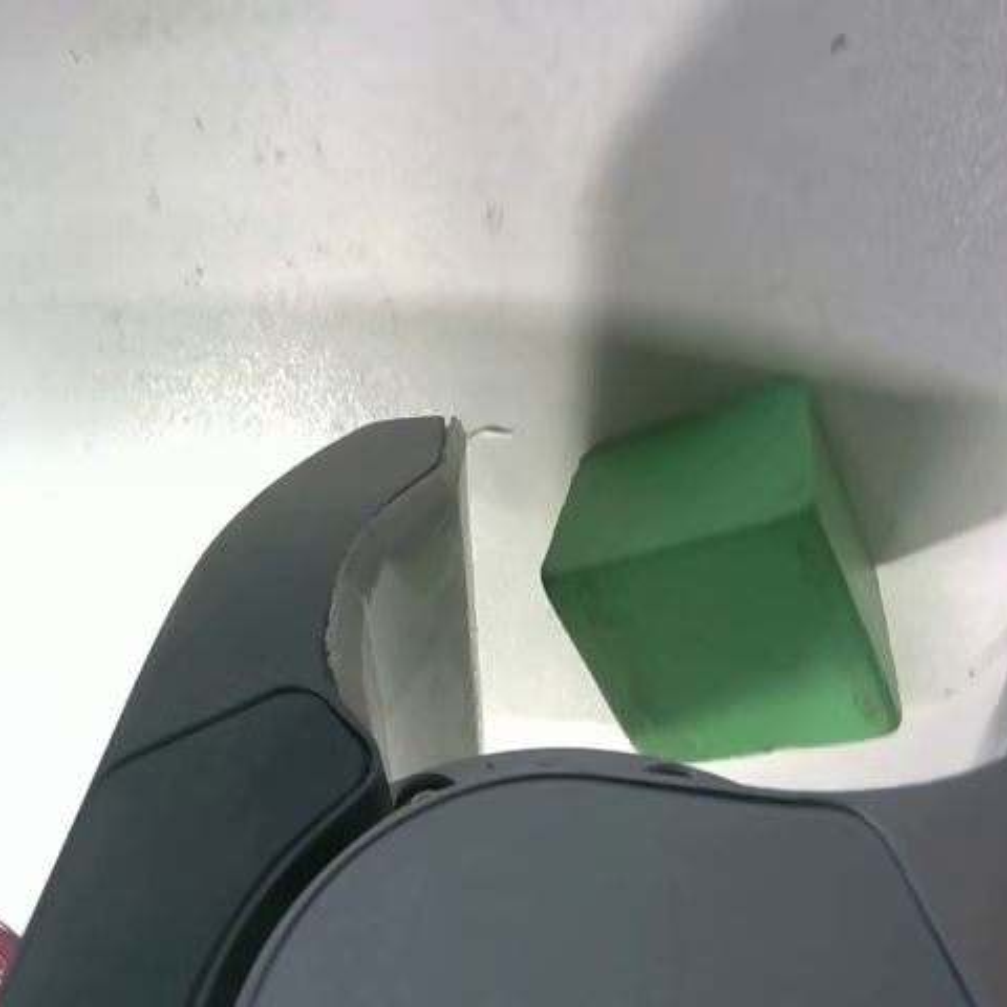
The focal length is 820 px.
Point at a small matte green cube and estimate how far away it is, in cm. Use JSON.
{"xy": [726, 569], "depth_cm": 10.5}
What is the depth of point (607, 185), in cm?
12.6
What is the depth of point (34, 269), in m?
0.168
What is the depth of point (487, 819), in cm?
5.9
